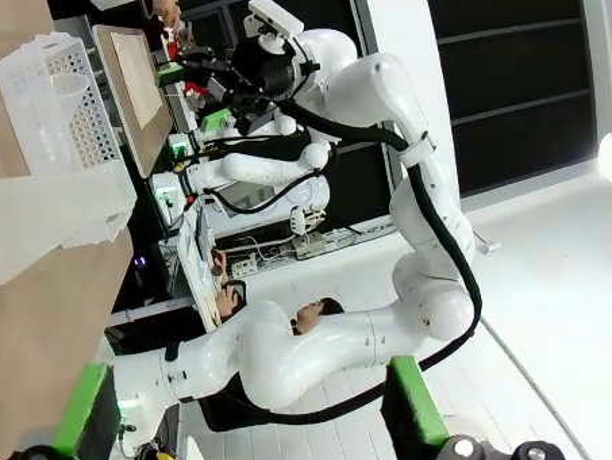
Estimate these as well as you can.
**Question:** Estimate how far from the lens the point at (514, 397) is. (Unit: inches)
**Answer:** About 116.6 inches.

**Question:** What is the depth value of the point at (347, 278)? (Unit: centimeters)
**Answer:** About 467.3 centimeters.

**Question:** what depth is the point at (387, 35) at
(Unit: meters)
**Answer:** Around 4.275 meters.

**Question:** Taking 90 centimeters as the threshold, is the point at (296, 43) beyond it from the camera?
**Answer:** No.

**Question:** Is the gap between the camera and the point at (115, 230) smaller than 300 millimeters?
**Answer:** No.

